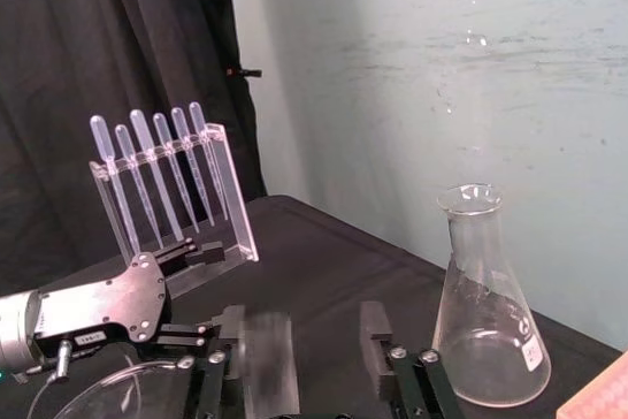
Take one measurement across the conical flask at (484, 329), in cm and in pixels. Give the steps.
Real size ≈ 15.9 cm
Edges: (443, 193), (507, 406)
Size in pixels = √((507 − 443)² + (406 − 193)²) = 222 px
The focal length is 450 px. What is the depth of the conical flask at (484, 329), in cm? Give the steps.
Depth = focal length × real size / size in pixels = 450 × 15.9 / 222 = 32.2 cm
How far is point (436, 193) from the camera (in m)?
0.88
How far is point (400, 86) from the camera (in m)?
0.86
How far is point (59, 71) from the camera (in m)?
1.08
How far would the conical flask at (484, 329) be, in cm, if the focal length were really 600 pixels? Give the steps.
Depth = focal length × real size / size in pixels = 600 × 15.9 / 222 = 43.0 cm
